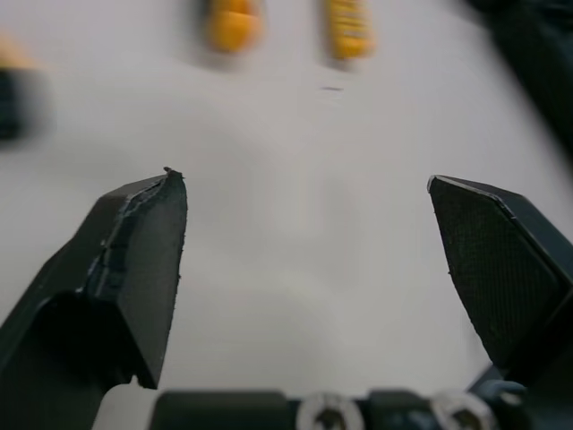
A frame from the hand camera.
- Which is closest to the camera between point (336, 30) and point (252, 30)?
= point (252, 30)
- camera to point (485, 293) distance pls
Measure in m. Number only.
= 0.072
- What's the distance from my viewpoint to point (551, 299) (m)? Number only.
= 0.056
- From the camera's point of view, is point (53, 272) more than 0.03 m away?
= Yes.
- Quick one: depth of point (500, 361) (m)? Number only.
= 0.068
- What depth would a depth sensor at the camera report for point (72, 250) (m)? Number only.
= 0.059
